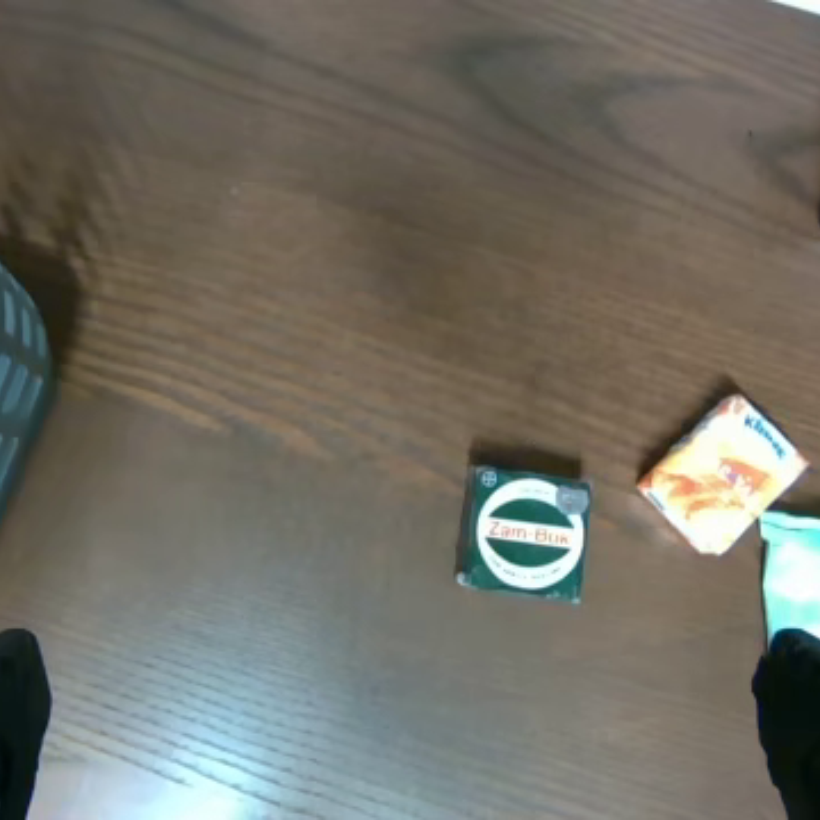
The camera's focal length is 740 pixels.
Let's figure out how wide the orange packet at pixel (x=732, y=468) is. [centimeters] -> 5.4
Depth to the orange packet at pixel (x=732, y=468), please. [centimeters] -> 38.9
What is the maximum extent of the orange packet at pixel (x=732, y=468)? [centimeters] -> 7.5
